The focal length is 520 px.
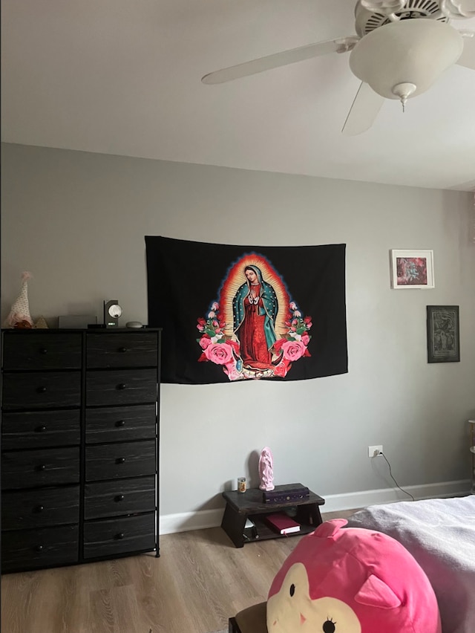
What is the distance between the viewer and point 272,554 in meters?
3.06

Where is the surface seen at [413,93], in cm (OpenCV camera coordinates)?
(56, -71, 163)

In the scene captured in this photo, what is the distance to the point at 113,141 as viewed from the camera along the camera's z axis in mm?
3090

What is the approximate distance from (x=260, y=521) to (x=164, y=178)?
2384mm

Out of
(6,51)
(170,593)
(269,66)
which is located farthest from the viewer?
(170,593)

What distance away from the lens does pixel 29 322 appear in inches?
117

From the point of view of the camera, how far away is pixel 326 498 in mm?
3789

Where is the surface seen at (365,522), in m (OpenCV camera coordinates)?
(0.53, 0.86, 2.14)

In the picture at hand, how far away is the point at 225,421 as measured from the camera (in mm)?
3543

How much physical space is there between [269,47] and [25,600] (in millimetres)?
2806

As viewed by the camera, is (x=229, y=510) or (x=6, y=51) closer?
(x=6, y=51)

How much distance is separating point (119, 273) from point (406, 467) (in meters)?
2.61

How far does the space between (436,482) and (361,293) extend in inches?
63.9

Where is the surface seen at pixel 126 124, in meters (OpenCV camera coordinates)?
(-0.61, -1.05, 2.83)

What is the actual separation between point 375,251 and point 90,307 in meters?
2.15

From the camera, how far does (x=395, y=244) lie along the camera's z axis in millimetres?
4004

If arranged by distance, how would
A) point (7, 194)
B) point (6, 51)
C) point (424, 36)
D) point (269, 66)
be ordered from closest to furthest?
point (424, 36)
point (269, 66)
point (6, 51)
point (7, 194)

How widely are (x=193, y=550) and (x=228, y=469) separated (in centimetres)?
59

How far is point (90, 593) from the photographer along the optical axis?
2.62 metres

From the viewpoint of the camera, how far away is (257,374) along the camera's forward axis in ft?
11.8

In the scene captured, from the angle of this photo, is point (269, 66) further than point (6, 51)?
No

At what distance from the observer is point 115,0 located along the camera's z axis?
5.88ft

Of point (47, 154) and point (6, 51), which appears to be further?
point (47, 154)
